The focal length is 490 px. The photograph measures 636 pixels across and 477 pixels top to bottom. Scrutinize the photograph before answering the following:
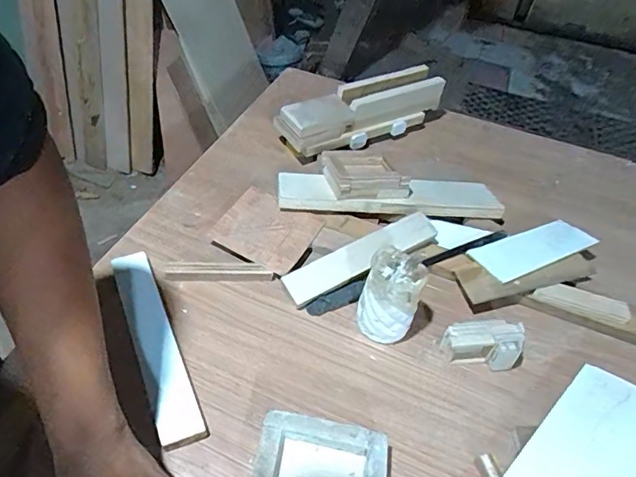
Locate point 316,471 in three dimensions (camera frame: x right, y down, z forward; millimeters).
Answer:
(-2, 219, 461)

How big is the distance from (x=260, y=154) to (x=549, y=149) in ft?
1.647

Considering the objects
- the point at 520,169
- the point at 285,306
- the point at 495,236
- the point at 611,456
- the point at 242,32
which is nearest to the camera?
the point at 611,456

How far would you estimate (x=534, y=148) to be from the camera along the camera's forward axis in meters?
0.872

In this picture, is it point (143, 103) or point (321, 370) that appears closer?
point (321, 370)

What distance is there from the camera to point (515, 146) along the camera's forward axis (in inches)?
34.38

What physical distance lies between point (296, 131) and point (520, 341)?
1.457 feet

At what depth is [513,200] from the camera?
31.78 inches

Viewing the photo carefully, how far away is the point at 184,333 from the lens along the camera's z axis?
57.7cm

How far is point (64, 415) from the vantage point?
359mm

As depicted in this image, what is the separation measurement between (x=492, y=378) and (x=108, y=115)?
5.409 feet

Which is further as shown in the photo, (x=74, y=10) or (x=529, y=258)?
(x=74, y=10)

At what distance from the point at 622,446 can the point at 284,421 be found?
0.336 metres

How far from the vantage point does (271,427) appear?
0.470 m

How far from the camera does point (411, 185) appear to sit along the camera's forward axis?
75.4cm

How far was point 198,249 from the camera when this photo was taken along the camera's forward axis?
0.671 metres

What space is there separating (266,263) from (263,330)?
94mm

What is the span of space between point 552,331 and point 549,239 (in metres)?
0.131

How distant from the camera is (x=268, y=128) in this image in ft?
2.885

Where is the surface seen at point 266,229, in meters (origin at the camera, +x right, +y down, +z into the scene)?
(-0.073, -0.012, 0.680)

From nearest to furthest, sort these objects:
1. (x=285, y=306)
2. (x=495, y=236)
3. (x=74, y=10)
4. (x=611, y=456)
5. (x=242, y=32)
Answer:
(x=611, y=456) < (x=285, y=306) < (x=495, y=236) < (x=74, y=10) < (x=242, y=32)

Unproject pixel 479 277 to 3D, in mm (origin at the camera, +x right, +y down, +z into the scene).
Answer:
(207, 51, 649)

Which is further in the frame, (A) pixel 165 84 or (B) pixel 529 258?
(A) pixel 165 84
